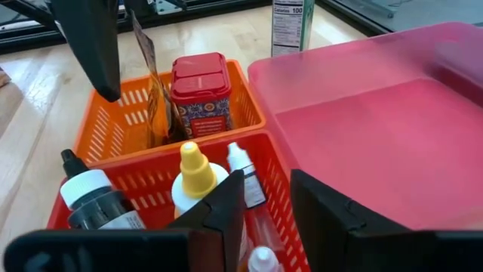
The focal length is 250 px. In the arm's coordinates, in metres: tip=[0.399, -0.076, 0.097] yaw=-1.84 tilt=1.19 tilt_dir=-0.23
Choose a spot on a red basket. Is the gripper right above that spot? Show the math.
Red basket: pixel (152, 190)
Where the gripper would land: (268, 253)
Gap right in the image ≈ -0.087 m
Gap up in the image ≈ 0.044 m
Image right, in the arm's axes = (cos(yaw), sin(yaw)) = (cos(-1.84), sin(-1.84)) = (-0.266, -0.964)
Image up, in the arm's axes = (-sin(yaw), cos(yaw)) = (0.964, -0.266)
Move = gap right · image right + gap up · image up = -0.087 · (-0.266, -0.964) + 0.044 · (0.964, -0.266) = (0.066, 0.072) m
Target = tip + move = (0.399, -0.076) + (0.066, 0.072) = (0.465, -0.004) m
Distance to move = √(0.066² + 0.072²) = 0.098 m
Lined up (within 0.02 m)? 0.098 ≥ 0.02, so no
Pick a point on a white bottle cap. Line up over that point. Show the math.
White bottle cap: pixel (262, 260)
Where the gripper would land: (268, 253)
Gap right in the image ≈ -0.004 m
Gap up in the image ≈ -0.017 m
Image right, in the arm's axes = (cos(yaw), sin(yaw)) = (cos(-1.84), sin(-1.84)) = (-0.266, -0.964)
Image up, in the arm's axes = (-sin(yaw), cos(yaw)) = (0.964, -0.266)
Move = gap right · image right + gap up · image up = -0.004 · (-0.266, -0.964) + (-0.017) · (0.964, -0.266) = (-0.015, 0.008) m
Target = tip + move = (0.399, -0.076) + (-0.015, 0.008) = (0.384, -0.068) m
Distance to move = √((-0.015)² + 0.008²) = 0.017 m
Lined up to begin with (within 0.02 m)? 0.017 < 0.02, so yes
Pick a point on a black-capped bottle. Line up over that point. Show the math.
Black-capped bottle: pixel (89, 198)
Where the gripper would land: (268, 253)
Gap right in the image ≈ -0.106 m
Gap up in the image ≈ 0.014 m
Image right, in the arm's axes = (cos(yaw), sin(yaw)) = (cos(-1.84), sin(-1.84)) = (-0.266, -0.964)
Image up, in the arm's axes = (-sin(yaw), cos(yaw)) = (0.964, -0.266)
Move = gap right · image right + gap up · image up = -0.106 · (-0.266, -0.964) + 0.014 · (0.964, -0.266) = (0.042, 0.098) m
Target = tip + move = (0.399, -0.076) + (0.042, 0.098) = (0.441, 0.022) m
Distance to move = √(0.042² + 0.098²) = 0.107 m
Lined up to begin with (within 0.02 m)? 0.107 ≥ 0.02, so no
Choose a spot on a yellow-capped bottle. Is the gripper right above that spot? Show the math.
Yellow-capped bottle: pixel (194, 177)
Where the gripper would land: (268, 253)
Gap right in the image ≈ -0.029 m
Gap up in the image ≈ -0.009 m, ignoring height (the point only appears above the landing spot because of the viewpoint)
Image right, in the arm's axes = (cos(yaw), sin(yaw)) = (cos(-1.84), sin(-1.84)) = (-0.266, -0.964)
Image up, in the arm's axes = (-sin(yaw), cos(yaw)) = (0.964, -0.266)
Move = gap right · image right + gap up · image up = -0.029 · (-0.266, -0.964) + (-0.009) · (0.964, -0.266) = (-0.001, 0.030) m
Target = tip + move = (0.399, -0.076) + (-0.001, 0.030) = (0.398, -0.046) m
Distance to move = √((-0.001)² + 0.030²) = 0.030 m
Lined up (within 0.02 m)? 0.030 ≥ 0.02, so no
